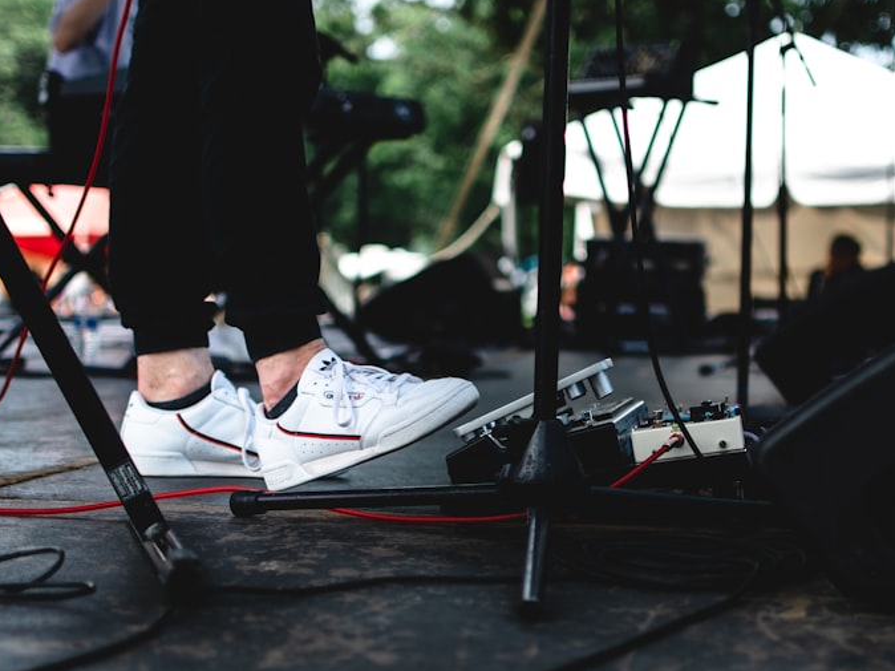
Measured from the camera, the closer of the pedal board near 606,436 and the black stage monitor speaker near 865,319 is the pedal board.
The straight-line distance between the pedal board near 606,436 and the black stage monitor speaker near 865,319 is 91.2cm.
